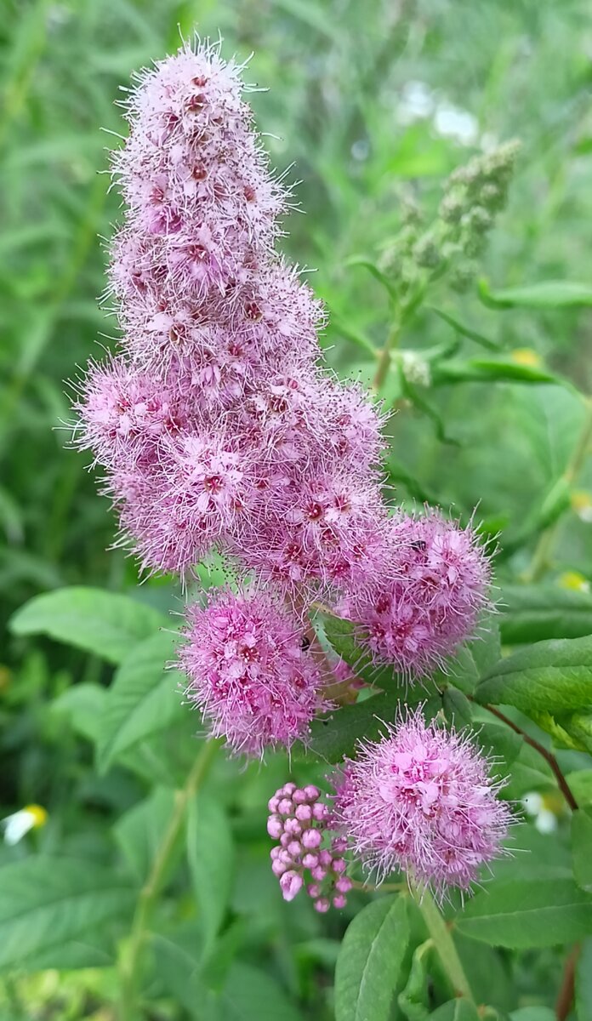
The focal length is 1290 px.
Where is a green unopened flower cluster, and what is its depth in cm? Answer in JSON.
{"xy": [453, 225], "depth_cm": 26.2}
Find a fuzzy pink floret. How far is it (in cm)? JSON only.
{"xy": [422, 805], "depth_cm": 18.6}
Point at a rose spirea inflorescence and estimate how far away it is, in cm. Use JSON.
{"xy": [249, 427], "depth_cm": 19.7}
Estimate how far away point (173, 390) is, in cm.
19.8
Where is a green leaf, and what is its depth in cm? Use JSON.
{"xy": [209, 862], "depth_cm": 29.1}
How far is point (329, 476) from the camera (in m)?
0.198
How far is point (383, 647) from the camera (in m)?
0.199
